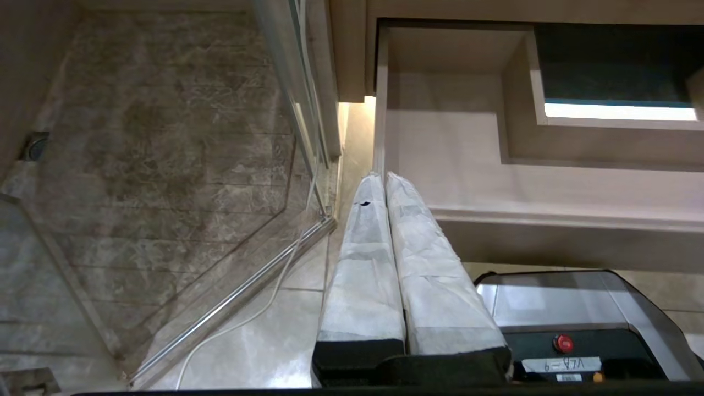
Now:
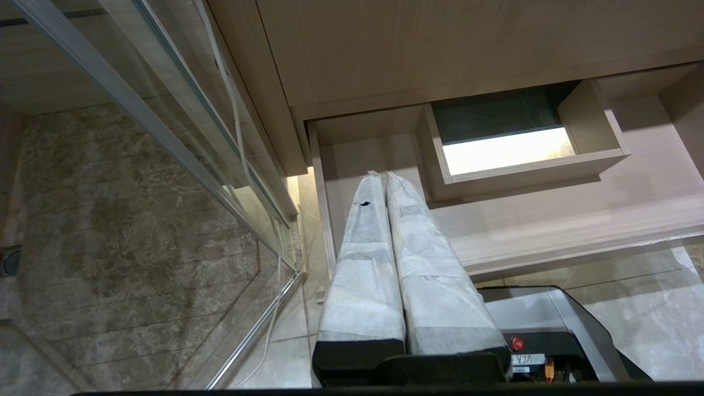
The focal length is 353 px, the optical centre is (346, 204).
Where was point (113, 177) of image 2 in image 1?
[155, 83]
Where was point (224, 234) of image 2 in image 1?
[255, 161]
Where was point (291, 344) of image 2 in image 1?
[303, 296]
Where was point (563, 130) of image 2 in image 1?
[690, 109]
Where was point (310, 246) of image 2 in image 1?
[347, 194]
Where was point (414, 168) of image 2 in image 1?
[492, 114]
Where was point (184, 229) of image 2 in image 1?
[215, 148]
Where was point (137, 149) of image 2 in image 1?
[185, 60]
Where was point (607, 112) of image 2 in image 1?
out of view
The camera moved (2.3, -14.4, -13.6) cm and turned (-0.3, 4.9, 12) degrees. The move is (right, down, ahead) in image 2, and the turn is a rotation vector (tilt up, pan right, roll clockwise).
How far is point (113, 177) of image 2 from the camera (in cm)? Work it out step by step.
In image 1: (155, 83)
Lens distortion: small
With the camera's turn undone = (155, 83) rotated by (0.3, -4.9, -12) degrees = (91, 122)
Disparity in y = 122 - 177 = -55 px
Pixels from centre = 122 - 204 = -82 px
Depth = (focal length * move down - pixels from centre * move ahead) / disparity = (353 * (-14.4) - (-82) * (-13.6)) / (-55) = (-5083.2 - 1115.2) / (-55) = -6198.4 / (-55) = 112.7 cm
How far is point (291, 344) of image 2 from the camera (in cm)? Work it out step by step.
In image 1: (303, 296)
Lens distortion: small
With the camera's turn undone = (303, 296) rotated by (0.3, -4.9, -12) degrees = (293, 305)
Disparity in y = 305 - 344 = -39 px
Pixels from centre = 305 - 204 = 101 px
Depth = (focal length * move down - pixels from centre * move ahead) / disparity = (353 * (-14.4) - 101 * (-13.6)) / (-39) = (-5083.2 - (-1373.6)) / (-39) = -3709.6 / (-39) = 95.1 cm
